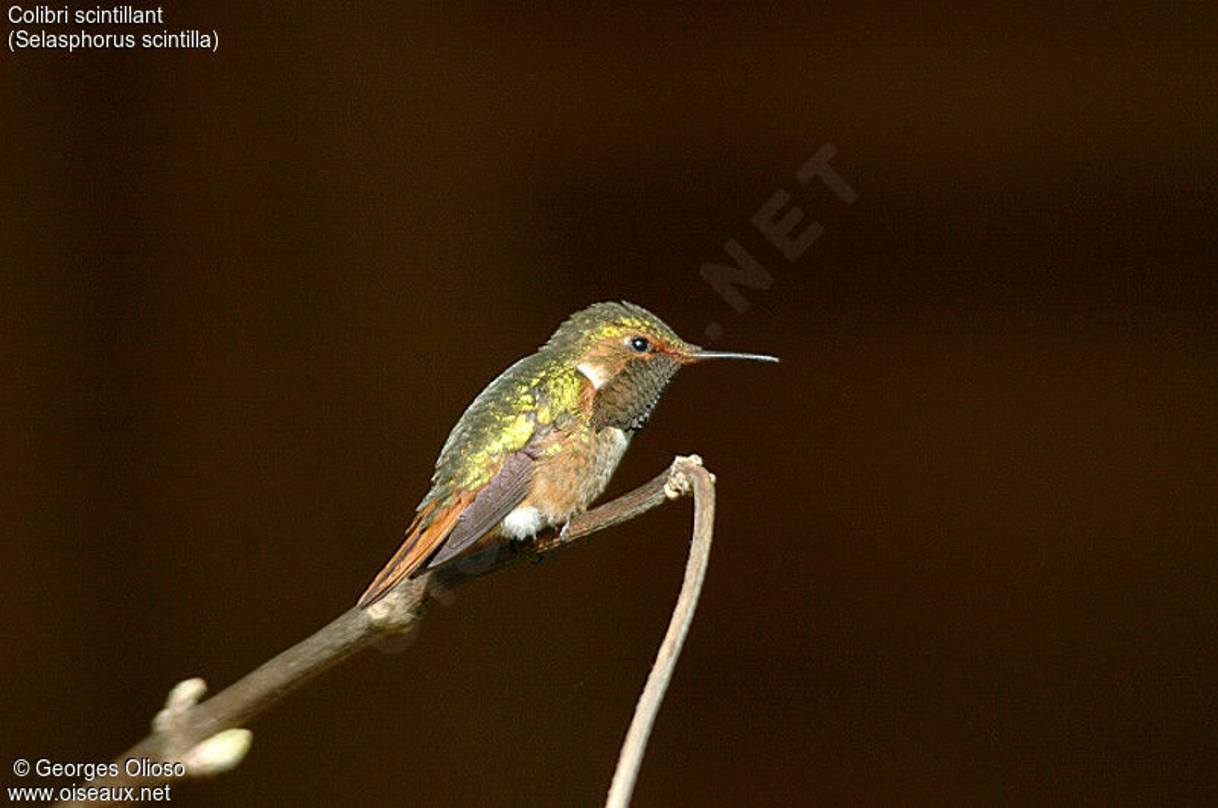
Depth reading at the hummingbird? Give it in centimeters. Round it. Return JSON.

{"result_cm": 24}

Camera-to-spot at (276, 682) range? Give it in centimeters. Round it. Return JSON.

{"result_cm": 18}

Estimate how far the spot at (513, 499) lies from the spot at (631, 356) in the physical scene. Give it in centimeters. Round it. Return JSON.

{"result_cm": 3}

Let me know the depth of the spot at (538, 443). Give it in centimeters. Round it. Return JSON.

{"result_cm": 24}

